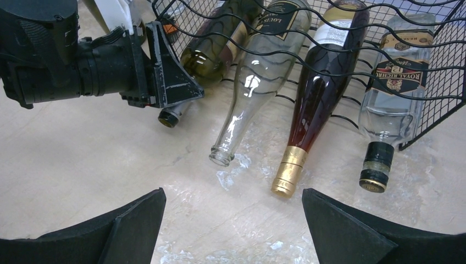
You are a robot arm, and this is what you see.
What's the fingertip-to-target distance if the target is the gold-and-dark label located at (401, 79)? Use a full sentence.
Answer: The gap from the gripper tips to the gold-and-dark label located at (401, 79) is around 28.3 cm.
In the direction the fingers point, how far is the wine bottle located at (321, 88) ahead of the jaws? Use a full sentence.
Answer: The remaining forward travel before the fingers are even with the wine bottle located at (321, 88) is 19.9 cm.
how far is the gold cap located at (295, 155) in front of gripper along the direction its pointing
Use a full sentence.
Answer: To be level with the gold cap located at (295, 155), the gripper must still advance 12.4 cm.
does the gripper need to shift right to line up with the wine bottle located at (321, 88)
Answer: yes
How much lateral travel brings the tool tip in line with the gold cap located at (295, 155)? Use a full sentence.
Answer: The lateral offset of the gold cap located at (295, 155) from the gripper fingertips is 7.8 cm to the right.
